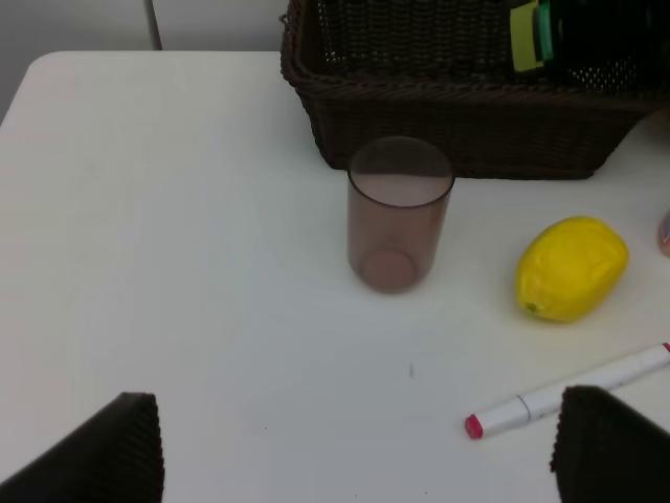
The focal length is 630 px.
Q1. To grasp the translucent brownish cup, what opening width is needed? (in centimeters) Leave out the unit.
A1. 6.1

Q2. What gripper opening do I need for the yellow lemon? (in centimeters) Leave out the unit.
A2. 7.9

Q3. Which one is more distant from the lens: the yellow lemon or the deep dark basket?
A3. deep dark basket

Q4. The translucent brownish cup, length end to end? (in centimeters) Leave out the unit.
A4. 10.7

